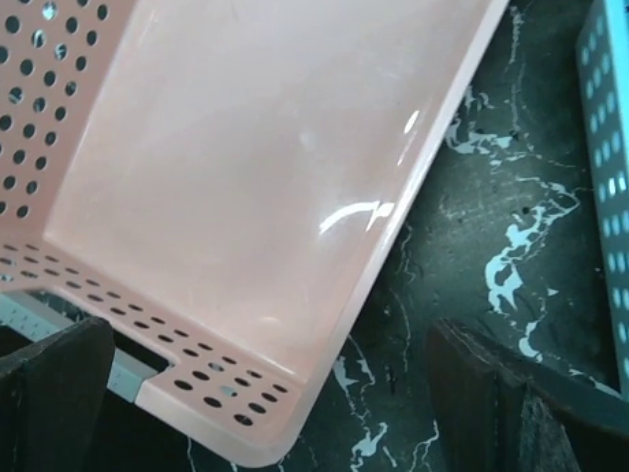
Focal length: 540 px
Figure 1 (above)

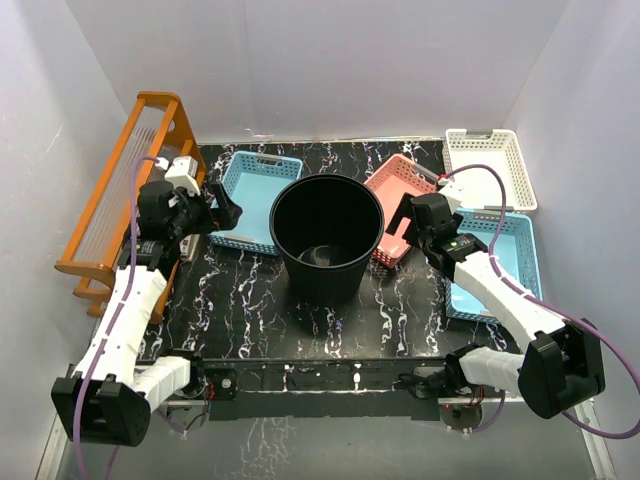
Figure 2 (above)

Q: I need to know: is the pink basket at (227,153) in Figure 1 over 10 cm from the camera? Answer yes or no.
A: Yes.
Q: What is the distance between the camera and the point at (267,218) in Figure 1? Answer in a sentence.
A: The depth is 28.8 cm.
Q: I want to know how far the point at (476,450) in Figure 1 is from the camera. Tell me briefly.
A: 10.8 cm or so.
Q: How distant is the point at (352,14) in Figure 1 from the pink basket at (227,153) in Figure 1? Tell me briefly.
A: Somewhere around 9.6 cm.
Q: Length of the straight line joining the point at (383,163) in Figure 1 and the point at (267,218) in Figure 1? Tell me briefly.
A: Close to 6.7 cm.
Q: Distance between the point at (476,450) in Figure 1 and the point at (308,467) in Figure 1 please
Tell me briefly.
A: roughly 18.8 cm
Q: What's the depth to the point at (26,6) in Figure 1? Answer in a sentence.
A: The camera is 25.2 cm from the point at (26,6) in Figure 1.
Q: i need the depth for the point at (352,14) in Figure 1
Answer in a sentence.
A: It's 28.2 cm away.
